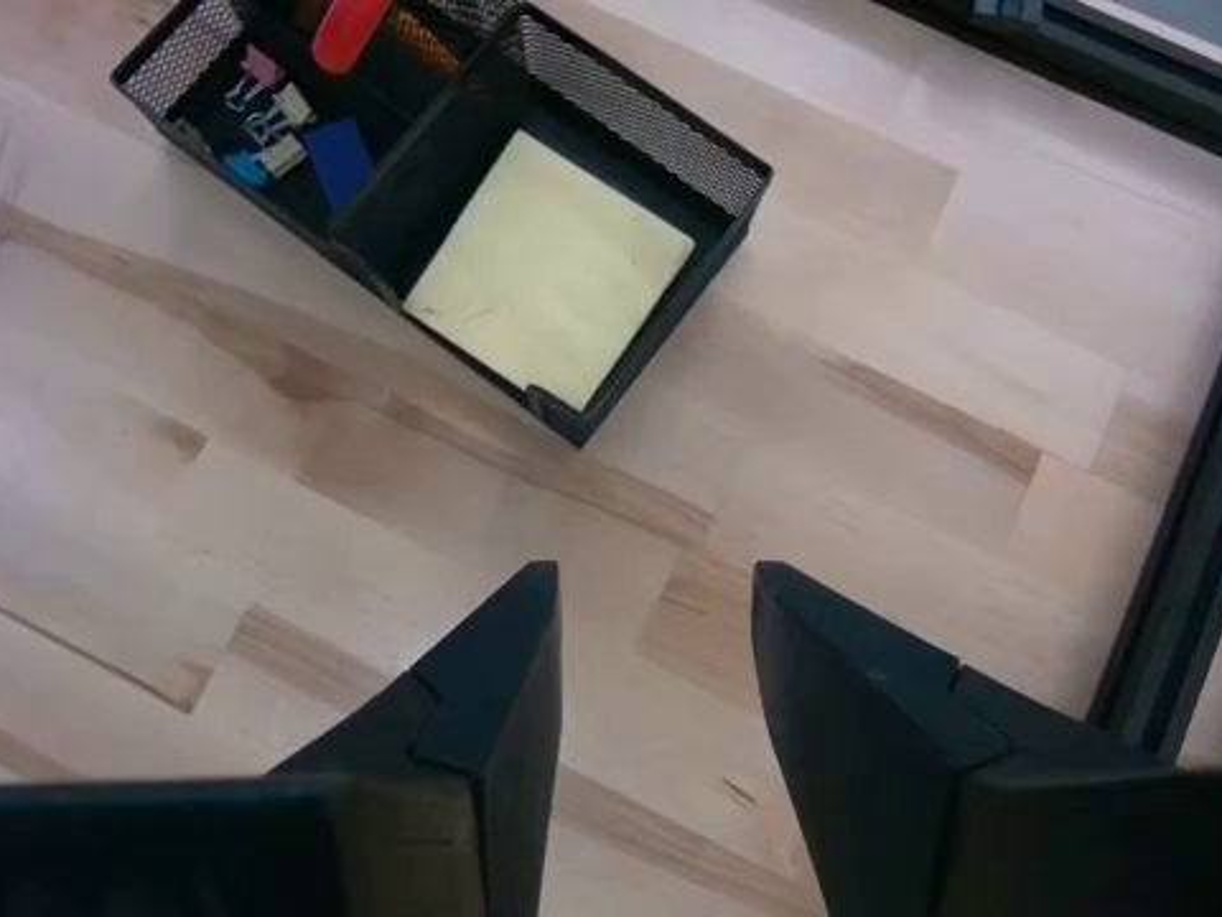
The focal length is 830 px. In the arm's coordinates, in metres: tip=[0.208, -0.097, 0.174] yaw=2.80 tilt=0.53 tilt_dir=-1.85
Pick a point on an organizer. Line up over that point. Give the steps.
Organizer: at (479, 72)
Where the gripper would land: (648, 596)
Error right in the image ≈ -0.056 m
Error up in the image ≈ 0.173 m
Image right, in the arm's axes = (cos(yaw), sin(yaw)) = (cos(2.80), sin(2.80)) = (-0.942, 0.335)
Image up, in the arm's axes = (-sin(yaw), cos(yaw)) = (-0.335, -0.942)
Move = error right * image right + error up * image up = -0.056 * (-0.942, 0.335) + 0.173 * (-0.335, -0.942) = (-0.005, -0.182) m
New position = tip + move = (0.208, -0.097) + (-0.005, -0.182) = (0.203, -0.279) m
Length of the move = sqrt((-0.005)^2 + (-0.182)^2) = 0.182 m
Lined up before moving (within 0.02 m)? 0.182 >= 0.02, so no
